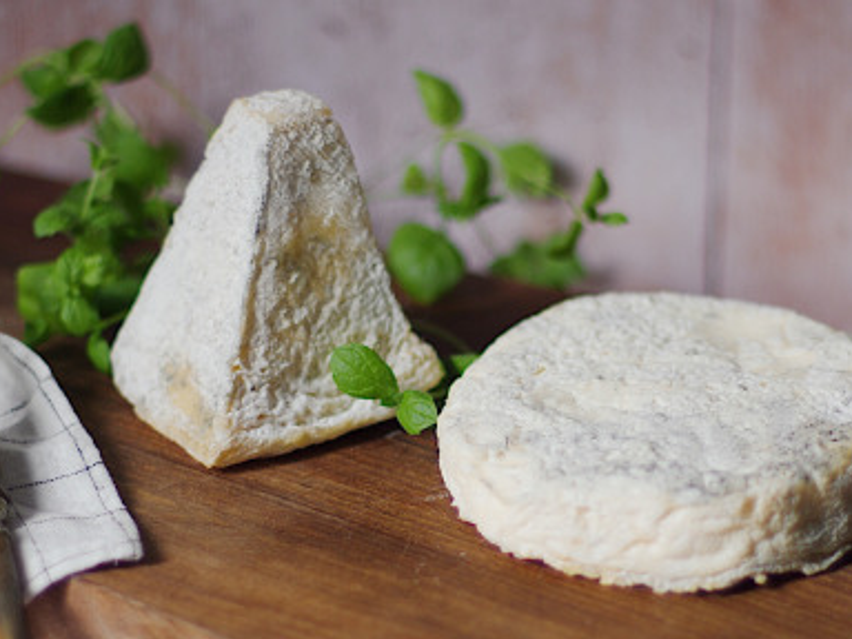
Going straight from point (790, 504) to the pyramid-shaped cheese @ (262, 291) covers 161 millimeters.
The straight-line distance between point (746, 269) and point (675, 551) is 273 millimeters.
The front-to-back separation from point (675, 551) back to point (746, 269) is 253 millimeters.
